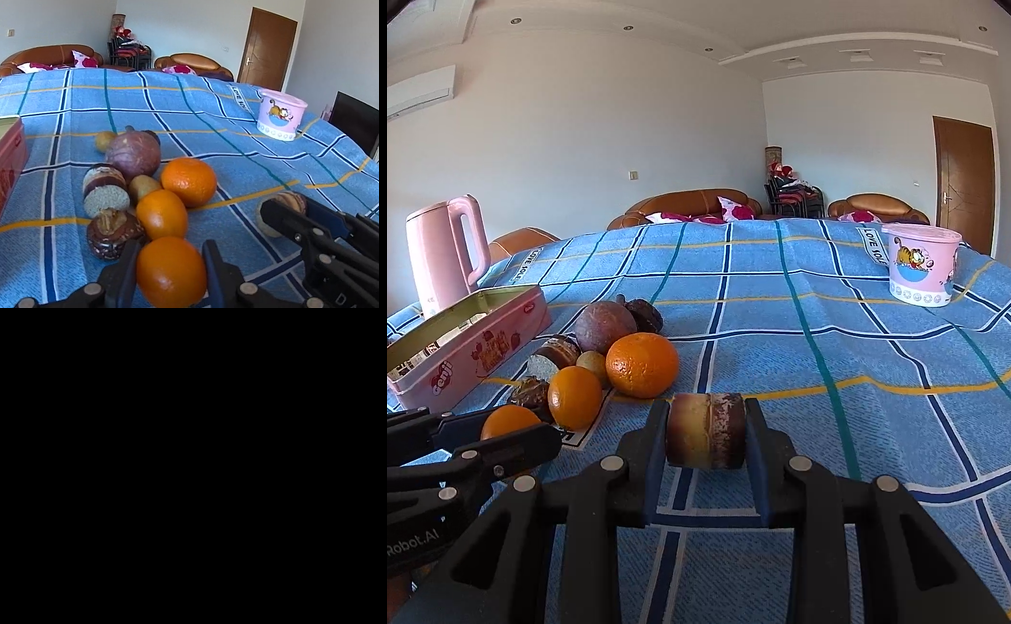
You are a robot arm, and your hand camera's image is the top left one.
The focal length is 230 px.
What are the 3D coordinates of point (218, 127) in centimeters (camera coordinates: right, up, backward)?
(4.9, 4.4, -37.3)

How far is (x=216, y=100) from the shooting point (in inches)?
18.73

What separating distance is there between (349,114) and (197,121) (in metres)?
1.861

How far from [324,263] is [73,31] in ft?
12.596

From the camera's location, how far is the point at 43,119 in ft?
0.935

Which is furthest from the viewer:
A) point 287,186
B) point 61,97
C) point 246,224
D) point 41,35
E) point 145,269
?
point 41,35

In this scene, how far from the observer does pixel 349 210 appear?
240 millimetres

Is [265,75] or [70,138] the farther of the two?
[265,75]

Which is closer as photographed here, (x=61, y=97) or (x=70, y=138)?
(x=70, y=138)

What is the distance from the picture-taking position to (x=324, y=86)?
9.301 ft

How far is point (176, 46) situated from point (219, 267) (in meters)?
4.360

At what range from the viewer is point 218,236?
16.0 cm

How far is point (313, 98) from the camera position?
10.142ft

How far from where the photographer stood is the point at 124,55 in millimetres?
3525

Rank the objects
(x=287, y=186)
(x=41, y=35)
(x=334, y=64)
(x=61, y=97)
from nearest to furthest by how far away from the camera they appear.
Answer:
1. (x=287, y=186)
2. (x=61, y=97)
3. (x=41, y=35)
4. (x=334, y=64)

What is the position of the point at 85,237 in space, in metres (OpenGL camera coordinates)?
(-0.069, -0.054, -0.131)

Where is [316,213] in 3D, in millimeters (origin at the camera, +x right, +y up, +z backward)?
(99, -41, -148)

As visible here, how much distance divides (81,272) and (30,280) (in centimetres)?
3.3

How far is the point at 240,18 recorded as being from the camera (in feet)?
11.777

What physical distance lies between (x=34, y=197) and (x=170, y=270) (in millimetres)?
135

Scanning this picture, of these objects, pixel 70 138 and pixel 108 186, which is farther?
pixel 70 138

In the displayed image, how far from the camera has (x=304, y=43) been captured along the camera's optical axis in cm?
336.1

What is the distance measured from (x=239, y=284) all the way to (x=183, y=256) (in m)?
0.030
